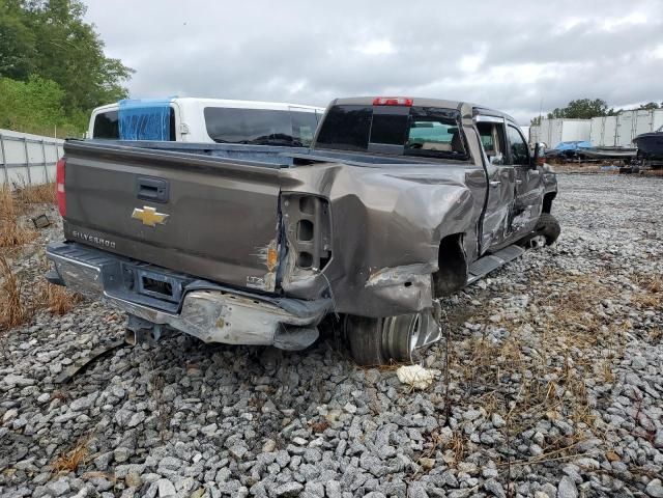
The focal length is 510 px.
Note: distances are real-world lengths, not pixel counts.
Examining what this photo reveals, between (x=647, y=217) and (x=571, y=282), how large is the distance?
6.85 meters

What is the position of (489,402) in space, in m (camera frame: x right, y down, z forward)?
(1.00, 0.96, 3.22)

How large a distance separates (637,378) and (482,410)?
1.27 meters

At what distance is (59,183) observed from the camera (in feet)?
12.0

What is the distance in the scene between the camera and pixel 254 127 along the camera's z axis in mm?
9742

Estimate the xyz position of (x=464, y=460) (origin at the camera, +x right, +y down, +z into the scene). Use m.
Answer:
(0.70, 1.12, 2.70)

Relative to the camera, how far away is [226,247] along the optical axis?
2.87 meters

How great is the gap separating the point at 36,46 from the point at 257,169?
52.3 m

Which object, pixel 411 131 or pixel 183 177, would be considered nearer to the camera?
pixel 183 177

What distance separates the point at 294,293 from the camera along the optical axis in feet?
9.16

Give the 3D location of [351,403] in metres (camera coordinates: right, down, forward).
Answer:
(0.13, 0.97, 3.23)

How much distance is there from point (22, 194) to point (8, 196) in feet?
11.0

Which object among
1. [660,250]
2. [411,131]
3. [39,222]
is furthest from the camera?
[39,222]

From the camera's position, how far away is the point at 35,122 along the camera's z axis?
29422 mm

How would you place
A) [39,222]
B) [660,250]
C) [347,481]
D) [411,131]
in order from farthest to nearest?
[39,222]
[660,250]
[411,131]
[347,481]

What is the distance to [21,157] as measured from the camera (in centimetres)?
1513

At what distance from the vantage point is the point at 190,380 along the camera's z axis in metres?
3.50

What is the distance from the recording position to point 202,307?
2.81 meters

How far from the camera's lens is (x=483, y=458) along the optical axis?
271 cm

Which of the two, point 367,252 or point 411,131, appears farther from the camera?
point 411,131

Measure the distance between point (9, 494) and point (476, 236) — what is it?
3.58 metres

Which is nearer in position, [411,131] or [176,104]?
[411,131]

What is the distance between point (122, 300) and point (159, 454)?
945 millimetres
